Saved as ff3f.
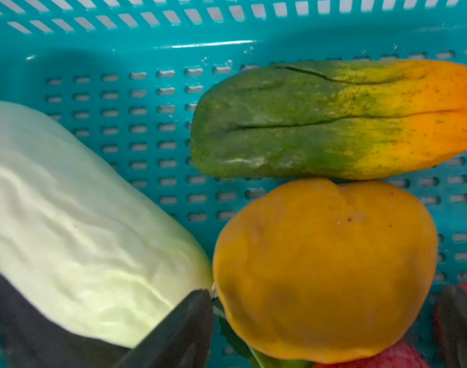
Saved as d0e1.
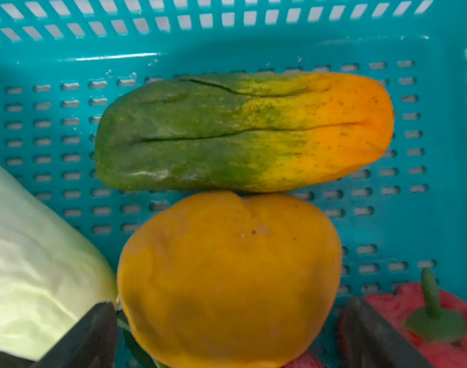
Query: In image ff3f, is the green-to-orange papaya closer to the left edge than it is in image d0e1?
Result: No.
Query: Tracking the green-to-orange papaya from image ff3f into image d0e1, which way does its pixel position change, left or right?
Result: Left.
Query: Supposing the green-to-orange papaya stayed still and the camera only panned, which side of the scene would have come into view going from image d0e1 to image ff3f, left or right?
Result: Left.
